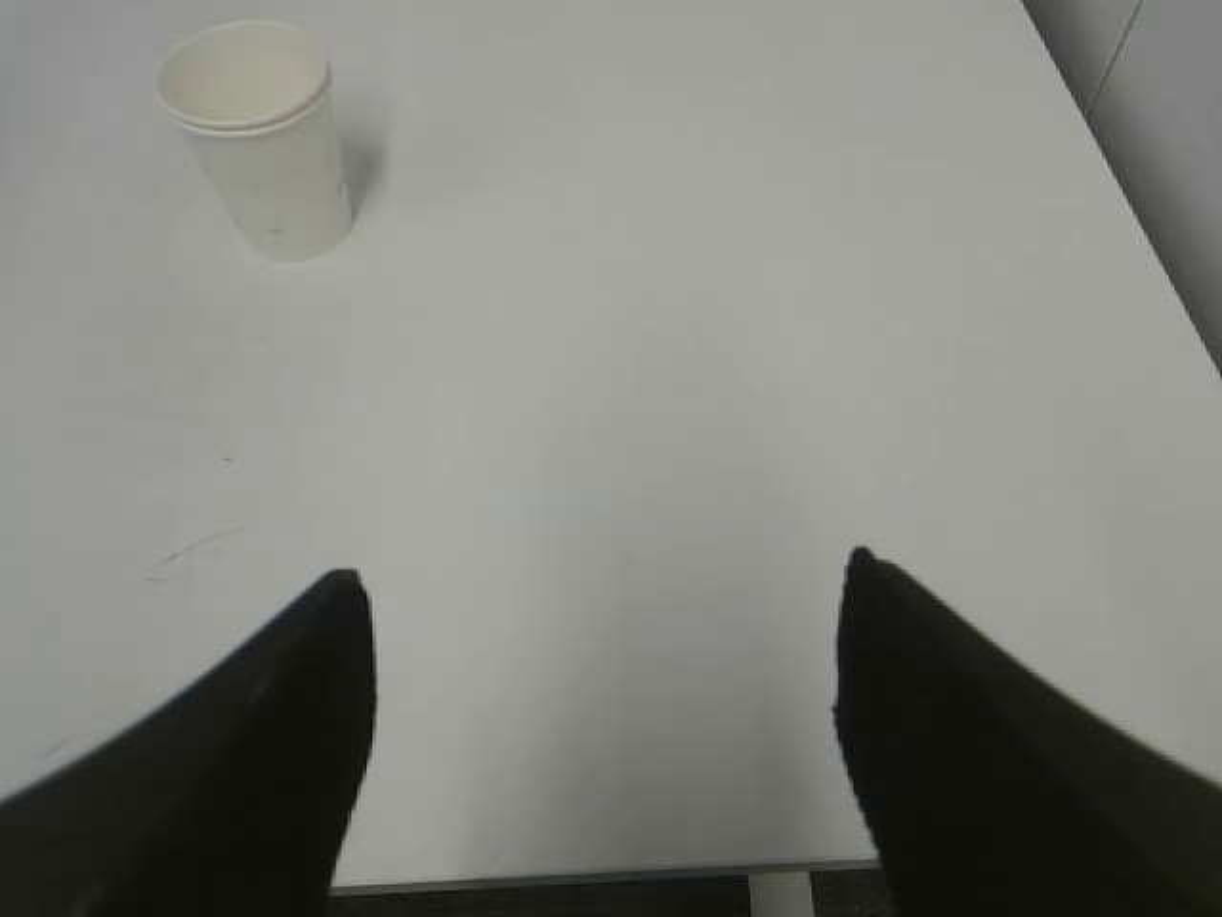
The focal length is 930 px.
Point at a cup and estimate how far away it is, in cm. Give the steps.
Location: (264, 144)
Edge pixels: (206, 175), (331, 101)
Size in the image = √((331 - 206)² + (175 - 101)²) = 145 px
Actual size ≈ 6.2 cm
Depth = focal length · actual size / size in the image = 930 · 6.2 / 145 = 39.8 cm
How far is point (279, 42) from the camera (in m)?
0.444
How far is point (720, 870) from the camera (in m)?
0.305
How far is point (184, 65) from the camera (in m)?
0.415
